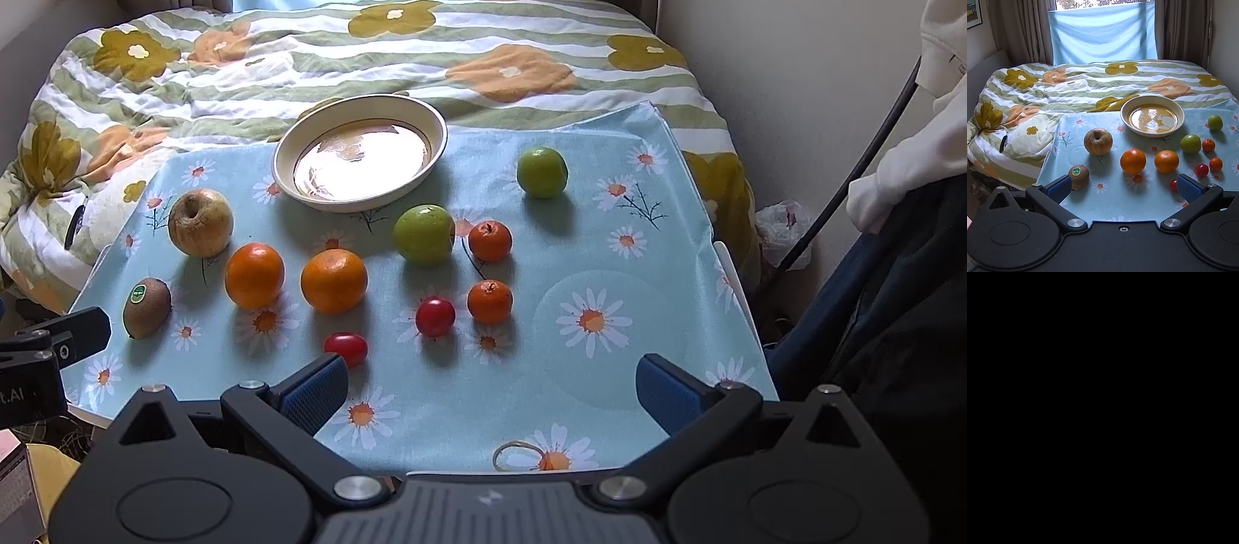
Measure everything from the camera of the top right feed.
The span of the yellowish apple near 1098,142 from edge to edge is 7cm.
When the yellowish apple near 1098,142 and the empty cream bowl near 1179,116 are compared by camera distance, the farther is the empty cream bowl.
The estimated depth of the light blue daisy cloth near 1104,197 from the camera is 35cm.
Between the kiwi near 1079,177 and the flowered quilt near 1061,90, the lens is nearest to the kiwi.
